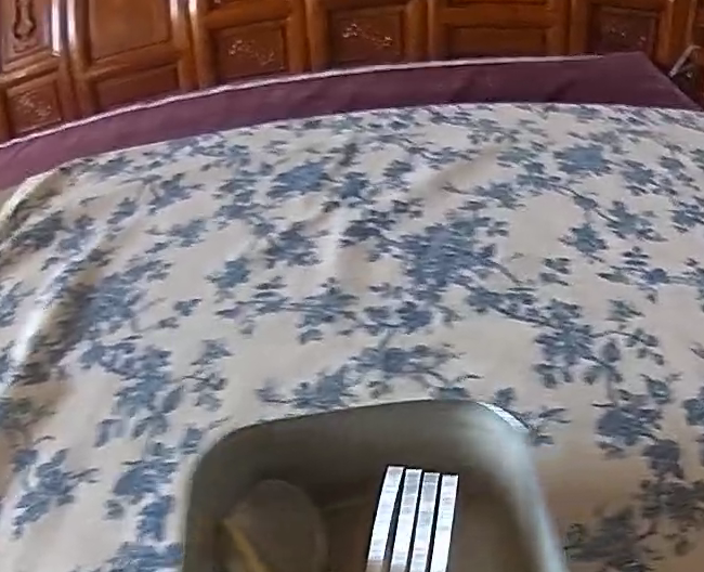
> Which object has the greater depth, the spot at pixel (168, 319) or the spot at pixel (464, 523)?
spot at pixel (168, 319)
> depth of the spot at pixel (225, 479)
Report lengths in mm. Just the number.
243
> From where this photo was taken, how far away is the spot at pixel (382, 235)? Report lengths in mm. Just the number.
455
> depth of the spot at pixel (118, 563)
Report lengths in mm. Just the number.
266
> Need the closer of the spot at pixel (92, 502) and the spot at pixel (180, 342) to the camera.
spot at pixel (92, 502)
> what is distance between the spot at pixel (180, 342) and the spot at pixel (382, 235)
Report lengths in mm. Just the number.
153
